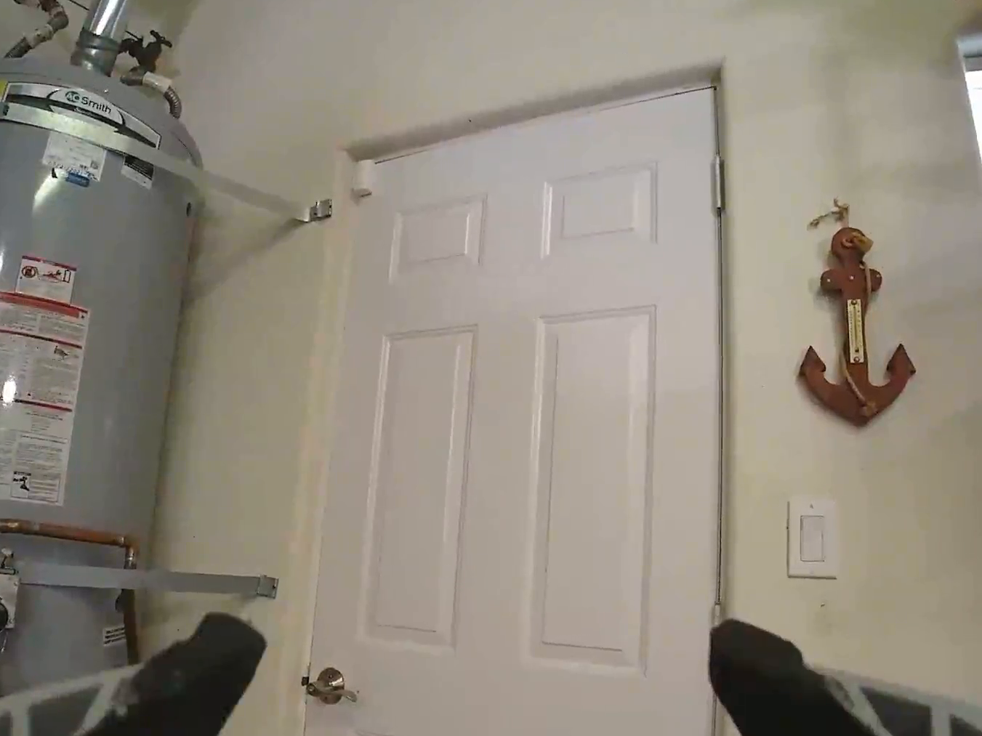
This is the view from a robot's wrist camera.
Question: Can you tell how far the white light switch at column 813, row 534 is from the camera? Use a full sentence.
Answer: Looking through the camera, the white light switch at column 813, row 534 is about 103.8 centimetres away.

